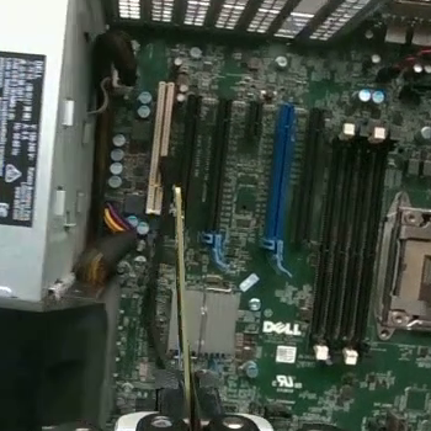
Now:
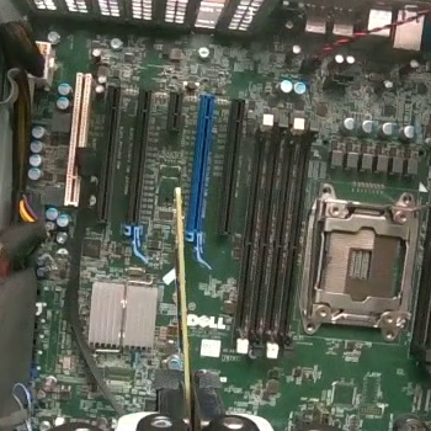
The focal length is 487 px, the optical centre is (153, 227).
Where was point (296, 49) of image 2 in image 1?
[375, 59]
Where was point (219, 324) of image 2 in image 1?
[295, 330]
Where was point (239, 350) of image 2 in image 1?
[317, 356]
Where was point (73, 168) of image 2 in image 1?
[155, 176]
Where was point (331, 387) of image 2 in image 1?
[404, 392]
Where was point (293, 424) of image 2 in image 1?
[367, 428]
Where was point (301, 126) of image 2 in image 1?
[381, 135]
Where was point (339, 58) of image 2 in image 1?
[417, 67]
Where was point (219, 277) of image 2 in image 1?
[296, 284]
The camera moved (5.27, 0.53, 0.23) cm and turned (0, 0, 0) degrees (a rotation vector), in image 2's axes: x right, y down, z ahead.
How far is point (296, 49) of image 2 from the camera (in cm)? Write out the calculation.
Same point in image 1: (375, 59)
Lens distortion: small
Without the rotation = (375, 59) rotated by (0, 0, 0) degrees = (375, 59)
Disparity in x = 375 − 296 = 79 px
Pixels from centre = 375 − 153 = 222 px
Depth = (focal length × move right − pixels from centre × move ahead) / disparity = (487 × 5.27 − 222 × 0.23) / 79 = (2566.49 − 51.06) / 79 = 2515.43 / 79 = 31.8 cm
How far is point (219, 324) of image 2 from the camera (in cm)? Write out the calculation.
Same point in image 1: (295, 330)
Lens distortion: small
Without the rotation = (295, 330) rotated by (0, 0, 0) degrees = (295, 330)
Disparity in x = 295 − 219 = 76 px
Pixels from centre = 295 − 153 = 142 px
Depth = (focal length × move right − pixels from centre × move ahead) / disparity = (487 × 5.27 − 142 × 0.23) / 76 = (2566.49 − 32.66) / 76 = 2533.83 / 76 = 33.3 cm
